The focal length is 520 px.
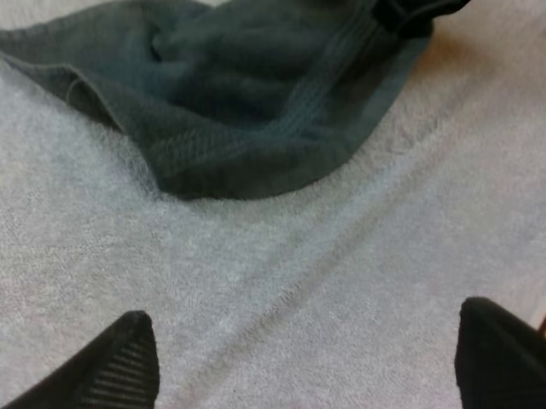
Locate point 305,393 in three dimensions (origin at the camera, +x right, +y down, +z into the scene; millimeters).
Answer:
(13, 110, 319)

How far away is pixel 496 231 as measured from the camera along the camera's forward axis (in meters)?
0.386

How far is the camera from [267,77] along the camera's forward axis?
40.2 cm

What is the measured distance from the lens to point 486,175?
40.9 cm

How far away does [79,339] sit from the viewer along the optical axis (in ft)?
1.047

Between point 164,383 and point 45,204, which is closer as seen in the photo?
point 164,383

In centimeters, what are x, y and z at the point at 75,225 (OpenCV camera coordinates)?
(-14.1, 0.8, 35.2)

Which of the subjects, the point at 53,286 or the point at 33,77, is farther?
the point at 33,77

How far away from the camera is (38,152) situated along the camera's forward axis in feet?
1.230

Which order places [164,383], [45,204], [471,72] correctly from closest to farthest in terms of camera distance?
[164,383], [45,204], [471,72]

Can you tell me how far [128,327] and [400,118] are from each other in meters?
0.369

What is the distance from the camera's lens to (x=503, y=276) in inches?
14.58

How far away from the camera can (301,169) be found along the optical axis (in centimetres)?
38.4

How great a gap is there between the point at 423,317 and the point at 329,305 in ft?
0.209

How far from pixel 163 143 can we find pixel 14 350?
159mm

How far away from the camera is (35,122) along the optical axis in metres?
0.386

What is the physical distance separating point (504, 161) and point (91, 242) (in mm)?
317

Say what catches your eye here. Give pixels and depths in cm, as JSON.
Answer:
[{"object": "crumpled towel", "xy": [247, 95], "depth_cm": 39.7}]
